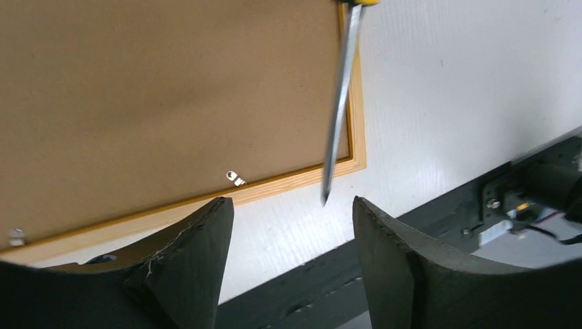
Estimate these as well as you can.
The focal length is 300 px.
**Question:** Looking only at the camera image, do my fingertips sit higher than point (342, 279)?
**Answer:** Yes.

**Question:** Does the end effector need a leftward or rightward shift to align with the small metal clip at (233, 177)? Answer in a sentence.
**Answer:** To center on the small metal clip at (233, 177), the arm must translate left.

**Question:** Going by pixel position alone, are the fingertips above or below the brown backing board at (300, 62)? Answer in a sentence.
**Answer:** In the picture, the fingertips are below the brown backing board at (300, 62).

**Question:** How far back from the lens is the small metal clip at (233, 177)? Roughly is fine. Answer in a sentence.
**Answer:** The small metal clip at (233, 177) sits 29 cm from the camera.

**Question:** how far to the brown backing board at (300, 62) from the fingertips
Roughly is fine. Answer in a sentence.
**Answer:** The brown backing board lies roughly 17 cm from the fingertips.

